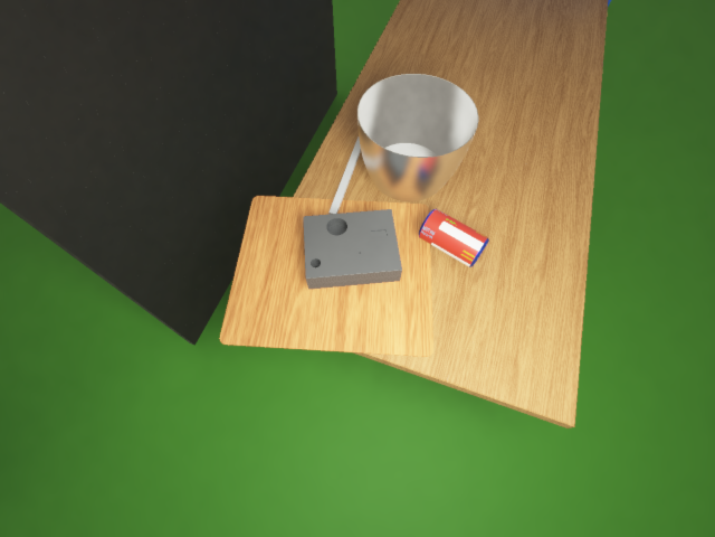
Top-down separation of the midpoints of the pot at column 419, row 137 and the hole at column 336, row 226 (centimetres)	23.9 cm
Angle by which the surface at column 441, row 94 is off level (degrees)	87 degrees
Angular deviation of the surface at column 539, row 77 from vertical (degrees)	90 degrees
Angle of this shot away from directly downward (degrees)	28 degrees
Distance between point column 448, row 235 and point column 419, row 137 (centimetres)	30.2 cm
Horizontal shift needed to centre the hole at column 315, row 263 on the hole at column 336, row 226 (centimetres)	8.9 cm
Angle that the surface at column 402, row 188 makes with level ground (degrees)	77 degrees
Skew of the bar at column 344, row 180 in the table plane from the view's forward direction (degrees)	16 degrees
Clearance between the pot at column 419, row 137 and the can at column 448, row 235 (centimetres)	4.6 cm
